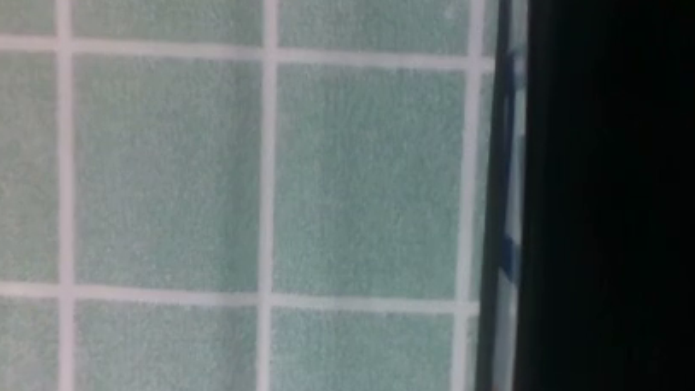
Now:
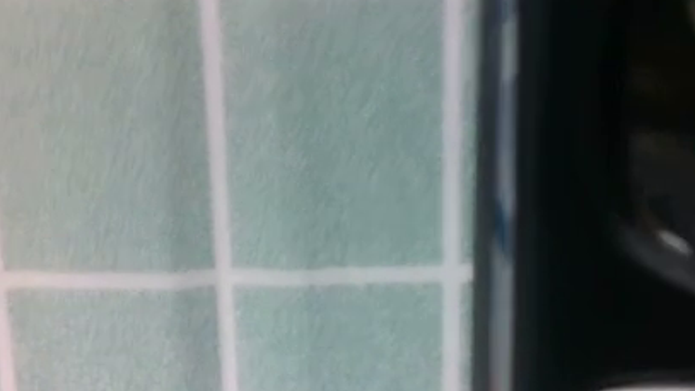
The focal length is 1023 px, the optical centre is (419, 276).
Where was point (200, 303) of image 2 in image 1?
[243, 320]
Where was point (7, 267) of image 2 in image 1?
[78, 280]
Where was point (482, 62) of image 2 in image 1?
[495, 132]
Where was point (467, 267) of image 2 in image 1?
[475, 303]
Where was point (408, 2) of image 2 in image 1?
[437, 79]
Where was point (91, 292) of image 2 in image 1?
[149, 307]
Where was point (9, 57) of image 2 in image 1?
[99, 104]
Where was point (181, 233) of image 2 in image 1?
[232, 260]
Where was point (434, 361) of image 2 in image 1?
[440, 382]
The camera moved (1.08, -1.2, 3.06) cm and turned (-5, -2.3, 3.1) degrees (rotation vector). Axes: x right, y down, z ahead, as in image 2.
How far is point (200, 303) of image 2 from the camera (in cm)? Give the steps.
Same point in image 1: (243, 320)
Lens distortion: small
Corrected for the turn = (243, 320) rotated by (5, 2.3, -3.1) degrees = (285, 239)
Disparity in x = 285 - 200 = 85 px
Pixels from centre = 285 - 419 = -134 px
Depth = (focal length * move right - pixels from centre * move ahead) / disparity = (1023 * 1.08 - (-134) * 3.06) / 85 = (1104.84 - (-410.04)) / 85 = 1514.88 / 85 = 17.8 cm
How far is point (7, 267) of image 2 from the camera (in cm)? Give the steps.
Same point in image 1: (78, 280)
Lens distortion: small
Corrected for the turn = (78, 280) rotated by (5, 2.3, -3.1) degrees = (121, 208)
Disparity in x = 121 - 7 = 114 px
Pixels from centre = 121 - 419 = -298 px
Depth = (focal length * move right - pixels from centre * move ahead) / disparity = (1023 * 1.08 - (-298) * 3.06) / 114 = (1104.84 - (-911.88)) / 114 = 2016.72 / 114 = 17.7 cm
